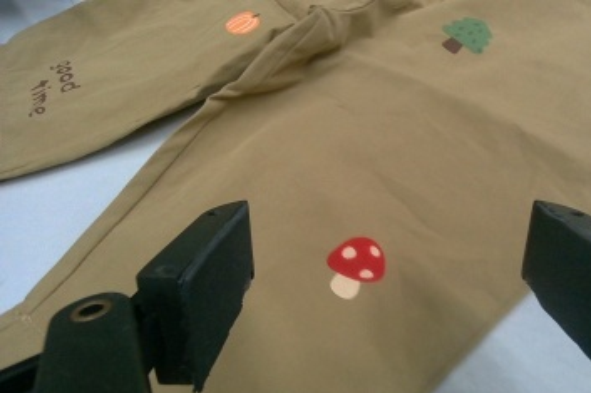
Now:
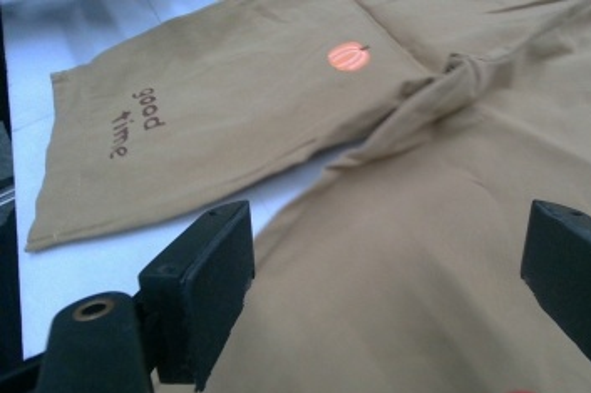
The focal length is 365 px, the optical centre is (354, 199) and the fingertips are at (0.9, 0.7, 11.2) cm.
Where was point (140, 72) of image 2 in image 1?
[56, 49]
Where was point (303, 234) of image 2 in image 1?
[197, 153]
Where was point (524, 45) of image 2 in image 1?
[376, 1]
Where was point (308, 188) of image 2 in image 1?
[197, 115]
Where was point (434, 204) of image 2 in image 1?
[303, 123]
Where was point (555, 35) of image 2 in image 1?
out of view
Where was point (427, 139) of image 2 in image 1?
[301, 77]
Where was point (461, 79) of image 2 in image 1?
[315, 22]
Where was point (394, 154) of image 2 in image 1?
[273, 90]
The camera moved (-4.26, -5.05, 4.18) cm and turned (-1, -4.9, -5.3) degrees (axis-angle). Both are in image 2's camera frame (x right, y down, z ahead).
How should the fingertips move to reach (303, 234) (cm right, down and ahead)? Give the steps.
Match in image 1: (197, 153)
Lens distortion: small
Without the rotation = (197, 153) rotated by (1, 4.9, 5.3) degrees = (237, 136)
Parallax in y = 136 - 234 = -98 px
Pixels from centre = 136 - 199 = -63 px
Depth = (focal length · move down - pixels from centre · move ahead) / parallax = (365 · (-5.05) - (-63) · 4.18) / (-98) = (-1843.25 - (-263.34)) / (-98) = -1579.91 / (-98) = 16.1 cm
Right of the camera = (x - centre x) · depth / focal length = (303 - 354) · 16.1 / 365 = -2.2 cm
Down from the camera = (y - centre y) · depth / focal length = (234 - 199) · 16.1 / 365 = 1.5 cm
Offset = (right, down, depth) - fingertips = (-2.2, 1.5, 16.1) - (0.9, 0.7, 11.2) = (-3.1, 0.8, 4.9) cm
Would closing now pinch that exact spot? no
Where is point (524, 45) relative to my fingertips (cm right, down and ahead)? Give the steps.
Match in image 1: (376, 1)
Lens distortion: small
Without the rotation = (376, 1) rotated by (1, 4.9, 5.3) degrees = (427, -5)
Parallax in x = 427 - 524 = -97 px
Pixels from centre = 427 - 354 = 73 px
Depth = (focal length · move right - pixels from centre · move ahead) / parallax = (365 · (-4.26) - 73 · 4.18) / (-97) = (-1554.9 - 305.14) / (-97) = -1860.04 / (-97) = 19.2 cm
Right of the camera ≈ 9.1 cm
Down from the camera ≈ -8.2 cm
Offset = (right, down, depth) - fingertips = (9.1, -8.2, 19.2) - (0.9, 0.7, 11.2) = (8.2, -8.9, 8.0) cm
Would closing now pinch that exact spot? no
